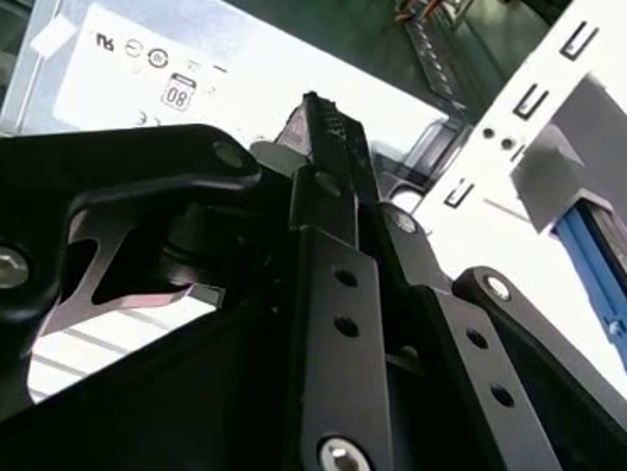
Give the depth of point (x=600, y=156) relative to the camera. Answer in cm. 33.8 cm
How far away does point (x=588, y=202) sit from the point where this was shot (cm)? 37.6 cm
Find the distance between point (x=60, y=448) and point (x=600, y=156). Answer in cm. 32.8 cm
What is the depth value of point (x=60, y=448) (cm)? 6.2 cm
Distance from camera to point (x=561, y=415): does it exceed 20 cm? no
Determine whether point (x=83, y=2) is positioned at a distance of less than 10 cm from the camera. no
